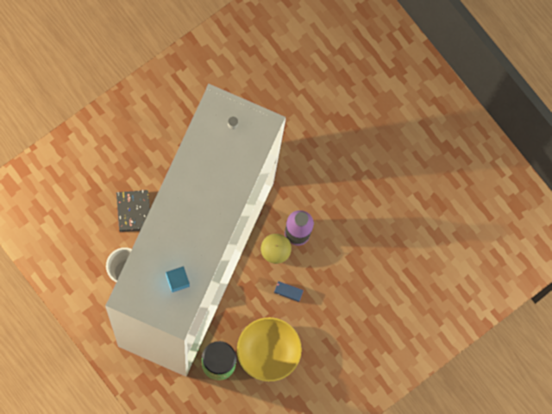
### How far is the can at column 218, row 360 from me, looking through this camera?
3.89 m.

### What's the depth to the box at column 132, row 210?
4.04 m.

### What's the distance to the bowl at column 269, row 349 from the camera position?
4.01 m.

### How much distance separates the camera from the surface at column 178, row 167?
3.49 m.

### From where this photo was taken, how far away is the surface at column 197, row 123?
3.51 m.

